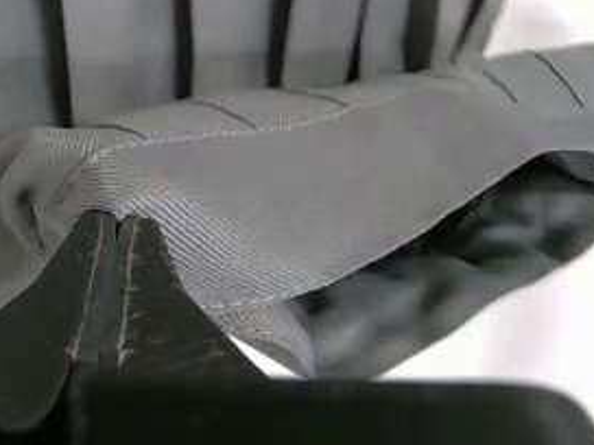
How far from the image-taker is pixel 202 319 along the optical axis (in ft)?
0.322

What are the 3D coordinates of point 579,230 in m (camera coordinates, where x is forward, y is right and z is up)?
(0.410, 0.124, -0.002)

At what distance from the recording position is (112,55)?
263 millimetres

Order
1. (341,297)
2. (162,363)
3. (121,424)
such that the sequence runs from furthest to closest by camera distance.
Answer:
(341,297), (162,363), (121,424)

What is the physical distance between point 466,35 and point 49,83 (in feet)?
0.653

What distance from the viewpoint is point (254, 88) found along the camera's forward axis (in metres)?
0.303

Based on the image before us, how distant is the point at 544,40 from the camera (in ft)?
1.848

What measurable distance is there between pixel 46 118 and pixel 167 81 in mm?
47

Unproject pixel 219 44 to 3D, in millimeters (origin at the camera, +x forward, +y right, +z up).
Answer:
(292, -26, 61)

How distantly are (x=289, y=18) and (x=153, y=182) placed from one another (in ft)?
0.468

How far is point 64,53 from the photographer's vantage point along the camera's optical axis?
0.830 feet

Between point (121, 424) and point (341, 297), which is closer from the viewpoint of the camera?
point (121, 424)

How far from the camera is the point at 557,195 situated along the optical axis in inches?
15.43

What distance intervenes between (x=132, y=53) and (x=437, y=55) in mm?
145

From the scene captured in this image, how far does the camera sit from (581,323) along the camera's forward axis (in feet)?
2.337

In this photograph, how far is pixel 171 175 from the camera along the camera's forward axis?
0.191 meters

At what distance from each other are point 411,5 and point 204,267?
0.654 ft

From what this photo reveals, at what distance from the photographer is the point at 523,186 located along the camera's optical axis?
387mm

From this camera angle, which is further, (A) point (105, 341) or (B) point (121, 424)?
(A) point (105, 341)

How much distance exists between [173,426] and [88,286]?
7.5 cm

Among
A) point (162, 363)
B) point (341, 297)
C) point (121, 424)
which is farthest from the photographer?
point (341, 297)

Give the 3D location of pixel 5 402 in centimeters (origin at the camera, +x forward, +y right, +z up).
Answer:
(7.0, -2.4, -1.5)

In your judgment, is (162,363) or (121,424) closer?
(121,424)
